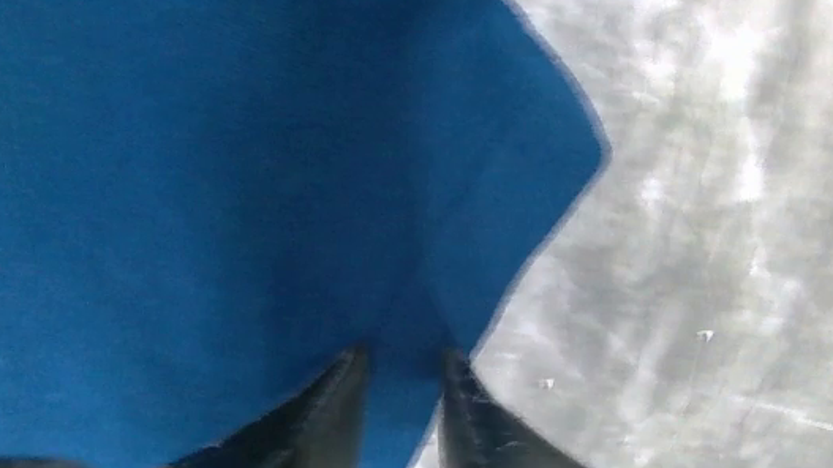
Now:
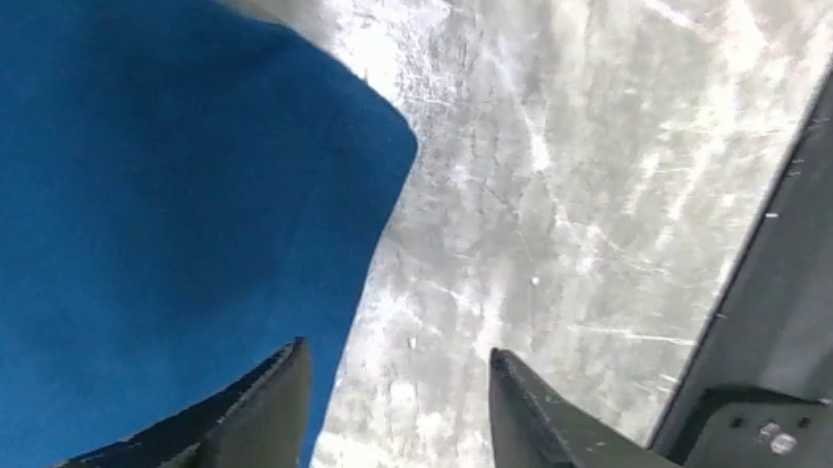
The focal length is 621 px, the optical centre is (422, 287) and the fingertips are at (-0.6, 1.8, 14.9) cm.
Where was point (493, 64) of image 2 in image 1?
[725, 58]
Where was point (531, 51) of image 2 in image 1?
[775, 49]
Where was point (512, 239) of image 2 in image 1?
[694, 280]
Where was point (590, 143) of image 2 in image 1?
[817, 176]
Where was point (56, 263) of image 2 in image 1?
[161, 225]
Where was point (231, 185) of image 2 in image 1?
[379, 164]
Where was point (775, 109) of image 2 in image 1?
out of view
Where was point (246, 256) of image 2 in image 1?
[377, 251]
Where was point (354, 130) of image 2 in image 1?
[537, 122]
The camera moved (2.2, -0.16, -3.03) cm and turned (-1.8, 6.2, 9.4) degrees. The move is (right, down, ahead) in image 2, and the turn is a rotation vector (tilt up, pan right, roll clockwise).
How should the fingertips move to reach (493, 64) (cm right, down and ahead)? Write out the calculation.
Same point in image 1: (725, 58)
Lens distortion: small
Corrected for the turn = (725, 58) rotated by (1.8, -6.2, -9.4) degrees = (608, 6)
Parallax in x = 608 - 493 = 115 px
Pixels from centre = 608 - 422 = 186 px
Depth = (focal length * move right - pixels from centre * move ahead) / parallax = (621 * 2.2 - 186 * (-3.03)) / 115 = (1366.2 - (-563.58)) / 115 = 1929.78 / 115 = 16.8 cm
Right of the camera = (x - centre x) * depth / focal length = (493 - 422) * 16.8 / 621 = 1.9 cm
Down from the camera = (y - centre y) * depth / focal length = (64 - 287) * 16.8 / 621 = -6.0 cm
From the fingertips = (right, down, depth) - fingertips = (1.9, -6.0, 16.8) - (-0.6, 1.8, 14.9) = (2.5, -7.8, 1.9) cm
If I closed now, would that point be between the fingertips? no
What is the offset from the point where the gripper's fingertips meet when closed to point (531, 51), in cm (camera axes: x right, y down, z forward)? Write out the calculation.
Same point in image 1: (775, 49)
Lens distortion: small
Corrected for the turn = (775, 49) rotated by (1.8, -6.2, -9.4) degrees = (653, -8)
Parallax in x = 653 - 531 = 122 px
Pixels from centre = 653 - 422 = 231 px
Depth = (focal length * move right - pixels from centre * move ahead) / parallax = (621 * 2.2 - 231 * (-3.03)) / 122 = (1366.2 - (-699.93)) / 122 = 2066.13 / 122 = 16.9 cm
Right of the camera = (x - centre x) * depth / focal length = (531 - 422) * 16.9 / 621 = 3.0 cm
Down from the camera = (y - centre y) * depth / focal length = (51 - 287) * 16.9 / 621 = -6.4 cm
From the fingertips = (right, down, depth) - fingertips = (3.0, -6.4, 16.9) - (-0.6, 1.8, 14.9) = (3.6, -8.2, 2.0) cm
If I closed now, would that point be between the fingertips? no
